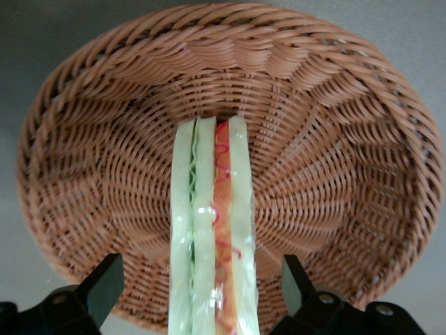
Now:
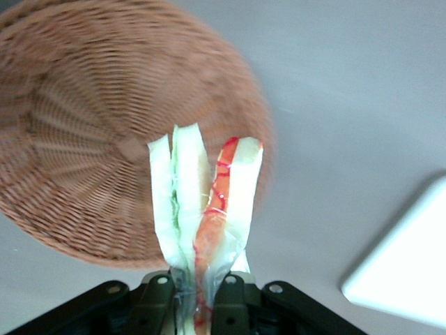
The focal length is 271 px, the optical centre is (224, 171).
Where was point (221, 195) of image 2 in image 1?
moved
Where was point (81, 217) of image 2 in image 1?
[140, 269]
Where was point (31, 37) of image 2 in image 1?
[147, 61]
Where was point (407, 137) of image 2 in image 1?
out of view
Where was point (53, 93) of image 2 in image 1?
[143, 125]
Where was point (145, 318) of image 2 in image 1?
on the gripper
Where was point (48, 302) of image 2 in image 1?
out of view
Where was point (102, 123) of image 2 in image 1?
hidden
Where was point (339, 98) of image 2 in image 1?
out of view
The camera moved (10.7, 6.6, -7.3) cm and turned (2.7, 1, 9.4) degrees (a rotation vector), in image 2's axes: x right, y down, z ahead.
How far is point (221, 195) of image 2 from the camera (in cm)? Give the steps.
Match in image 1: it moved, so can't triangulate
Depth by eye ≈ 12.6 cm
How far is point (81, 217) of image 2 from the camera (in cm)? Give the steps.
Match in image 1: (140, 269)
Lens distortion: small
Without the rotation = (140, 269) rotated by (-2.7, -1, -9.4) degrees = (152, 297)
Parallax in y = 297 - 217 = 80 px
Pixels from centre = 297 - 171 = 126 px
Depth = (focal length * move down - pixels from centre * move ahead) / parallax = (271 * 6.6 - 126 * (-7.3)) / 80 = (1788.6 - (-919.8)) / 80 = 2708.4 / 80 = 33.9 cm
